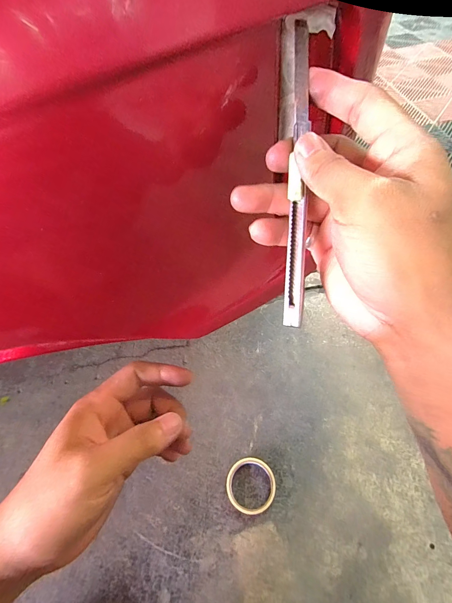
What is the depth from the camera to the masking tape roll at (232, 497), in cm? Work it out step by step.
Edge pixels: (250, 457), (250, 515)
True size across the view: about 11.1 cm
Size in pixels = 515 - 457 = 58 px
Focal length: about 310 px
Depth = focal length * true size / size in pixels = 310 * 11.1 / 58 = 59.3 cm
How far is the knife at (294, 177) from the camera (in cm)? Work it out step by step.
Edge pixels: (303, 21), (292, 328)
True size across the view: about 18.7 cm
Size in pixels = sqrt((303 - 292)^2 + (328 - 21)^2) = 307 px
Depth = focal length * true size / size in pixels = 310 * 18.7 / 307 = 18.9 cm
